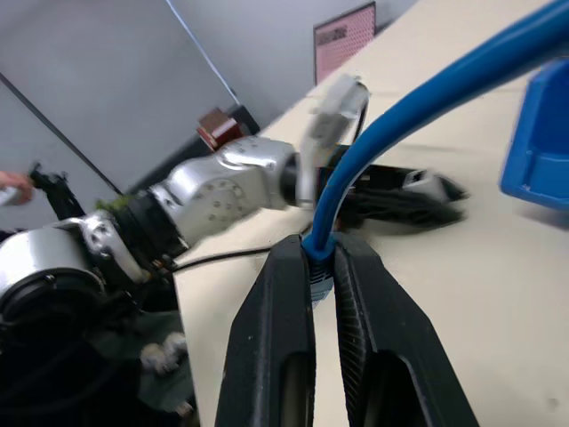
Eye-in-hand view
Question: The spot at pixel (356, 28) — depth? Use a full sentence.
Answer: In camera coordinates, the spot at pixel (356, 28) has a depth of 1.074 m.

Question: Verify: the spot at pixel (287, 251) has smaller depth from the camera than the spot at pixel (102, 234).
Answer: yes

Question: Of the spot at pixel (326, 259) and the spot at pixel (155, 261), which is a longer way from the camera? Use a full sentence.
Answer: Between the spot at pixel (326, 259) and the spot at pixel (155, 261), the one lying at greater depth is the spot at pixel (155, 261).

